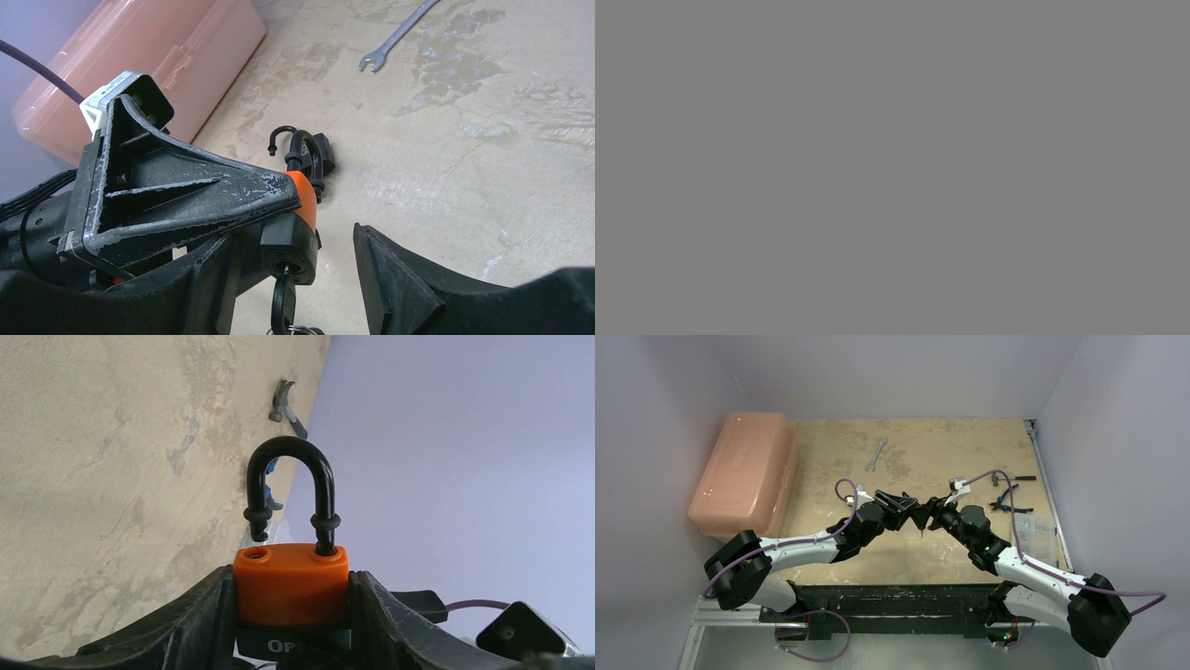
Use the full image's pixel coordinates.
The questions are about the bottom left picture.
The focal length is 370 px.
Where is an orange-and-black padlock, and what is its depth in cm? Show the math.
Location: (291, 594)
Endpoints: (245, 548), (342, 548)
Size in pixels = 342 − 245 = 97 px
True size ≈ 3.6 cm
Distance = focal length × true size ÷ size in pixels = 370 × 3.6 ÷ 97 = 13.7 cm
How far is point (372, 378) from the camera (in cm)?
73.3
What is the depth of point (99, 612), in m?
0.28
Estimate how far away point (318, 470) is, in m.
0.12
